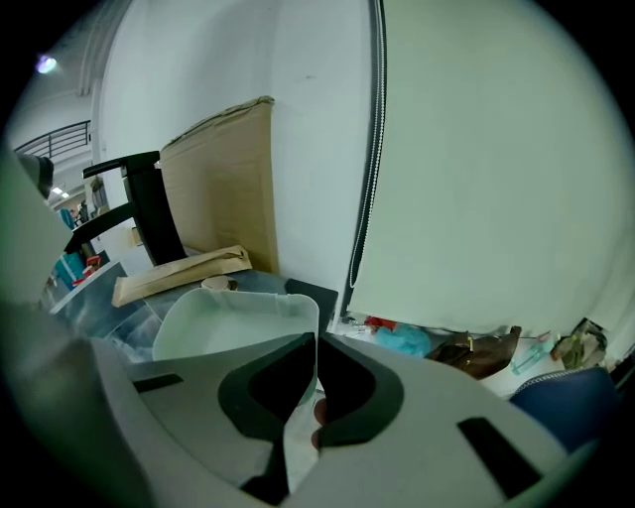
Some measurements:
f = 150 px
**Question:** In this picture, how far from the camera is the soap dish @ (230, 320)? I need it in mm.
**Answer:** 136 mm

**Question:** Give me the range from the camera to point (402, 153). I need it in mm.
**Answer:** 254 mm

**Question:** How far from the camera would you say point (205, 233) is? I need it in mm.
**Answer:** 227 mm

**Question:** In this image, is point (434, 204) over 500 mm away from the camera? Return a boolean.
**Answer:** false

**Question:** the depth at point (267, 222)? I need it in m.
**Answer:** 0.176 m

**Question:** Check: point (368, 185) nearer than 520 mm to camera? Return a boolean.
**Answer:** true

